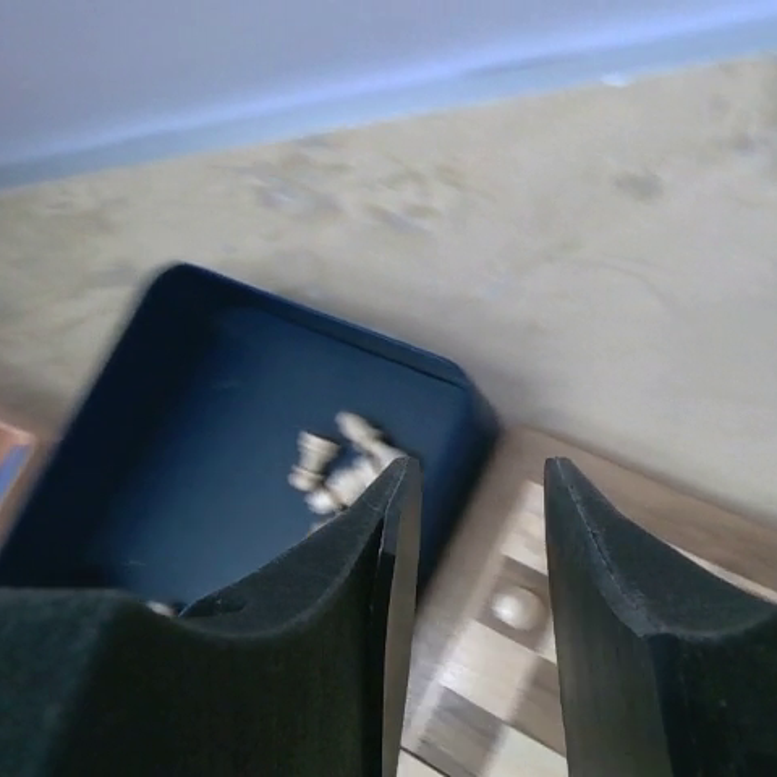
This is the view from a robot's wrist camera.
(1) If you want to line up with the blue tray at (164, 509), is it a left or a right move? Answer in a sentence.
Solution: With the gripper as reference, the blue tray at (164, 509) sits to the left.
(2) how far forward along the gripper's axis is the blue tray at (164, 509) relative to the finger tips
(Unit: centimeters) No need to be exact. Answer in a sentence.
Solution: The remaining forward travel before the fingers are even with the blue tray at (164, 509) is 10 centimeters.
